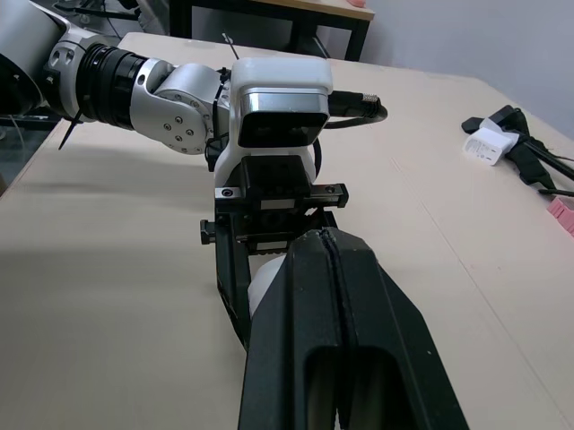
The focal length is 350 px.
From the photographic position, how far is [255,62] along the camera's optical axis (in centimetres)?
14.7

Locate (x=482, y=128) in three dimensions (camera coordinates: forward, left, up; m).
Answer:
(0.516, -0.291, 0.130)

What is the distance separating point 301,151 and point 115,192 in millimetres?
210

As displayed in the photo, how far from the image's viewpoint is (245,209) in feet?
0.603

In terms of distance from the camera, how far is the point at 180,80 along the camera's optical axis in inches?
9.82

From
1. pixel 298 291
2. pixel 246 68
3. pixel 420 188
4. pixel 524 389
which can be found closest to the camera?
pixel 298 291

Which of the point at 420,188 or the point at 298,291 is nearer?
the point at 298,291

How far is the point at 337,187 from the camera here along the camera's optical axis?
0.203 metres

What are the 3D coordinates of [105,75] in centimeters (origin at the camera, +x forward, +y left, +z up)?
(25.1, 13.1, 10.1)

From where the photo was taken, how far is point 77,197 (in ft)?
1.010

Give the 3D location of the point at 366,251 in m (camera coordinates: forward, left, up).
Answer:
(0.075, -0.017, -0.008)

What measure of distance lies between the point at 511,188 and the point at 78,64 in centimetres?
49.1

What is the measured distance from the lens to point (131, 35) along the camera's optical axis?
643 millimetres

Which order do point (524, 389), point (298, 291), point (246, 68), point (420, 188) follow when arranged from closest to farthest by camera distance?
point (298, 291) < point (246, 68) < point (524, 389) < point (420, 188)

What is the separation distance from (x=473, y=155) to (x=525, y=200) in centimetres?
10.1

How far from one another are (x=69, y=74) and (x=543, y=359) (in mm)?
406

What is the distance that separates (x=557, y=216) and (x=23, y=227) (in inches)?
21.48

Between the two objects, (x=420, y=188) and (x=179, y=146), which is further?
(x=420, y=188)

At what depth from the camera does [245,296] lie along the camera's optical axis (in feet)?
0.548

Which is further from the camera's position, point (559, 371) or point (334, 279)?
point (559, 371)

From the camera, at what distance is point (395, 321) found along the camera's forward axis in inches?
2.49

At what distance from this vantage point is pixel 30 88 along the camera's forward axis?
9.76 inches

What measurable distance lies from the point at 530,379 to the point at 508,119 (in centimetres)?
41.1
